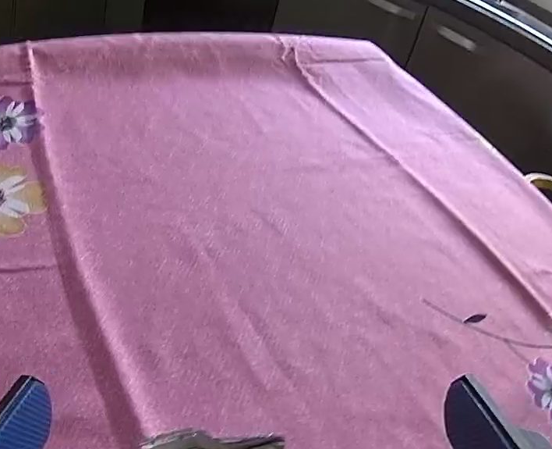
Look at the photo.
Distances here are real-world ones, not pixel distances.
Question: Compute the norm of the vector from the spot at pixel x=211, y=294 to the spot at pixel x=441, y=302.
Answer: It comes to 142 mm.

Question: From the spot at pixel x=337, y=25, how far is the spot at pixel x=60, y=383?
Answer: ~1098 mm

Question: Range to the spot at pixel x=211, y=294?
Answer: I'd say 244 mm.

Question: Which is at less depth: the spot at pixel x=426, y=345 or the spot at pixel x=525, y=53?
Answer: That's the spot at pixel x=426, y=345.

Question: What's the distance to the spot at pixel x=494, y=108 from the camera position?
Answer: Estimated at 908 mm.

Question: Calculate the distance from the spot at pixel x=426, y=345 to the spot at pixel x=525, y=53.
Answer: Around 808 mm.

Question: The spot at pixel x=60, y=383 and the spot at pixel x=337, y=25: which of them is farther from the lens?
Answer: It's the spot at pixel x=337, y=25.

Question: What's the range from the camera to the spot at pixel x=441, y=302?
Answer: About 283 mm from the camera.

